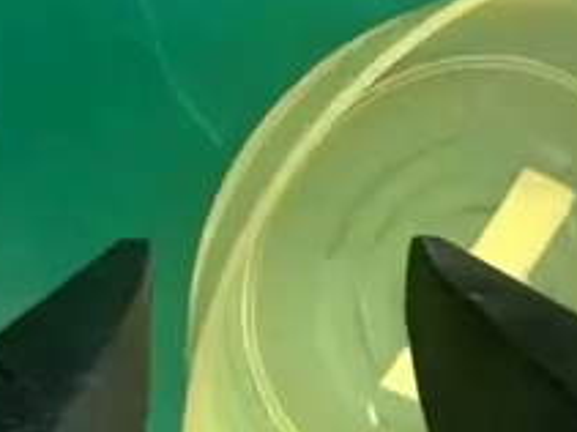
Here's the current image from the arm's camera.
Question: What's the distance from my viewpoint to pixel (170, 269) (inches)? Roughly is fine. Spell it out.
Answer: six inches

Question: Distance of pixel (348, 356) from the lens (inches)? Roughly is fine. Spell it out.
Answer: six inches

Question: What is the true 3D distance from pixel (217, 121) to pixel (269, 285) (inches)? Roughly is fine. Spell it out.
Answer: one inch

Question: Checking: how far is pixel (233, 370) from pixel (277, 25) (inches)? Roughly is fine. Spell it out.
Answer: two inches

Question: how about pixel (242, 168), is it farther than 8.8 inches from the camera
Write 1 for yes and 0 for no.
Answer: 0

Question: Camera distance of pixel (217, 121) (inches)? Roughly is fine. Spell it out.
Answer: six inches

